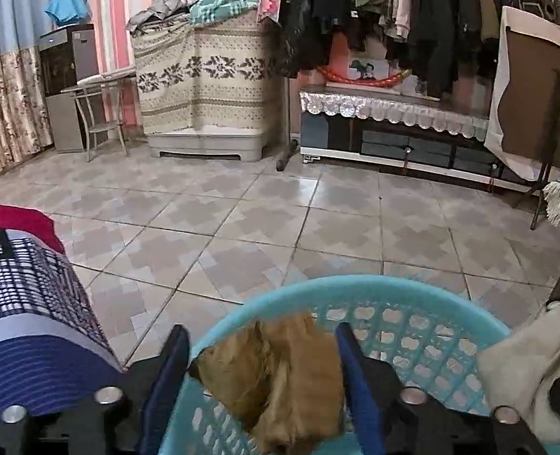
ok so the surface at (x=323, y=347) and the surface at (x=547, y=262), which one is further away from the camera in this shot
the surface at (x=547, y=262)
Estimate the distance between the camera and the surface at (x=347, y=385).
9.7 centimeters
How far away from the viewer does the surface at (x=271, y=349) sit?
10.5 centimeters
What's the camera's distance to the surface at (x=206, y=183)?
161.2 centimeters
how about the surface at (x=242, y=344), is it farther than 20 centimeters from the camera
no
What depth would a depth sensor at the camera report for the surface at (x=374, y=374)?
8.5 centimeters
